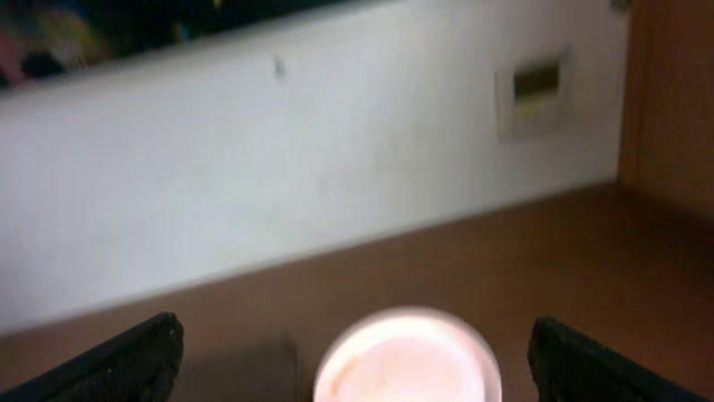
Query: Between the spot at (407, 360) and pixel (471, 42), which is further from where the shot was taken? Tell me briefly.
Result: Pixel (471, 42) is farther.
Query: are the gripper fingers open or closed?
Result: They're open, with a wide gap between them.
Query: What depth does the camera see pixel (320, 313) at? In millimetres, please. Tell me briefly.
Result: Roughly 541 millimeters.
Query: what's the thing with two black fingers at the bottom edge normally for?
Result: It's a gripper, used for grasping and holding objects.
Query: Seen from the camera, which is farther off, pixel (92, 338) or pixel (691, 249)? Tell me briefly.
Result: Pixel (92, 338) is further away.
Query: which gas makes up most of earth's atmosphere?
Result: nitrogen
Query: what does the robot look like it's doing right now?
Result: The open gripper seems to be lined up near a round, pale dish-like object, maybe to pick it up, but the photo is too blurry to be sure.
